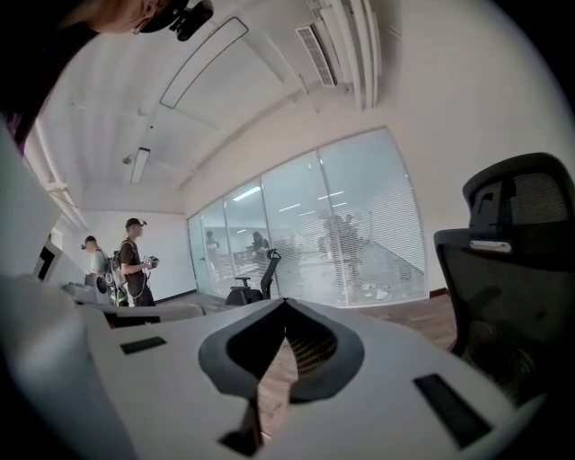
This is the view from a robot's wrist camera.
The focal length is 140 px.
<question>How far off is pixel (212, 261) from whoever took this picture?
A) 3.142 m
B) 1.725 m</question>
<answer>A) 3.142 m</answer>
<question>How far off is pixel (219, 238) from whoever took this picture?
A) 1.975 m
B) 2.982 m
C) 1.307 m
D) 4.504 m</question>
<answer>B) 2.982 m</answer>
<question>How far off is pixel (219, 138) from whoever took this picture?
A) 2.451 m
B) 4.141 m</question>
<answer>A) 2.451 m</answer>
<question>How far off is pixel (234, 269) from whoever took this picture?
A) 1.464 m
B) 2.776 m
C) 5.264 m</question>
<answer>B) 2.776 m</answer>
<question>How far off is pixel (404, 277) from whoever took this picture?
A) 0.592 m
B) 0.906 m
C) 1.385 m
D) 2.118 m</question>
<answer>C) 1.385 m</answer>
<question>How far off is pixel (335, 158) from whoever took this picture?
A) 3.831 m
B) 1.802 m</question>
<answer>B) 1.802 m</answer>
